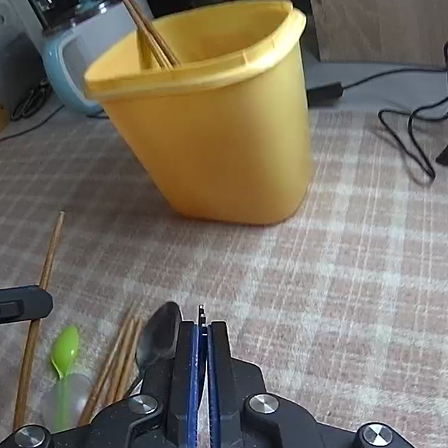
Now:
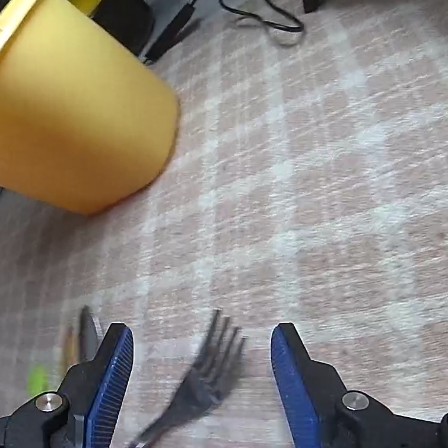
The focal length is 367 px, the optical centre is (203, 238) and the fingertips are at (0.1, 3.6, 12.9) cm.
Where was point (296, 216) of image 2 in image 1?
[396, 317]
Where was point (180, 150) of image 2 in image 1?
[304, 212]
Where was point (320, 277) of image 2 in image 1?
[401, 364]
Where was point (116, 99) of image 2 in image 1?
[295, 150]
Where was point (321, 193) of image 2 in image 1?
[416, 310]
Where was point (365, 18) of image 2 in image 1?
out of view
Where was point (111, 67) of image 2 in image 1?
[303, 120]
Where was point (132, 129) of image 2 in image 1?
[292, 179]
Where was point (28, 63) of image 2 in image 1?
[274, 84]
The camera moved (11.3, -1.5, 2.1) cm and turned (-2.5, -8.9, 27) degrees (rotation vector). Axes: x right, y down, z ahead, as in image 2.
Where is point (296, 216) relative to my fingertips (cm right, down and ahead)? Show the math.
In image 1: (396, 317)
Lens distortion: too large to triangulate
Depth ≈ 15.8 cm
Right of the camera = (x - centre x) × depth / focal length = (296 - 203) × 15.8 / 367 = 4.0 cm
Down from the camera = (y - centre y) × depth / focal length = (216 - 238) × 15.8 / 367 = -0.9 cm
From the fingertips = (right, down, depth) - fingertips = (4.0, -0.9, 15.8) - (0.1, 3.6, 12.9) = (3.9, -4.5, 2.9) cm
If I closed now, would that point be between the fingertips? no
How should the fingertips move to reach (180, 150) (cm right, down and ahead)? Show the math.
In image 1: (304, 212)
Lens distortion: small
Corrected for the turn = (304, 212) rotated by (2.5, 8.9, -27) degrees = (339, 135)
Disparity in x = 339 - 180 = 159 px
Pixels from centre = 339 - 203 = 136 px
Depth = (focal length × move right - pixels from centre × move ahead) / disparity = (367 × 11.3 - 136 × 2.1) / 159 = (4147.1 - 285.6) / 159 = 3861.5 / 159 = 24.3 cm
Right of the camera = (x - centre x) × depth / focal length = (180 - 203) × 24.3 / 367 = -1.5 cm
Down from the camera = (y - centre y) × depth / focal length = (150 - 238) × 24.3 / 367 = -5.8 cm
From the fingertips = (right, down, depth) - fingertips = (-1.5, -5.8, 24.3) - (0.1, 3.6, 12.9) = (-1.6, -9.4, 11.4) cm
If I closed now, would that point be between the fingertips? no
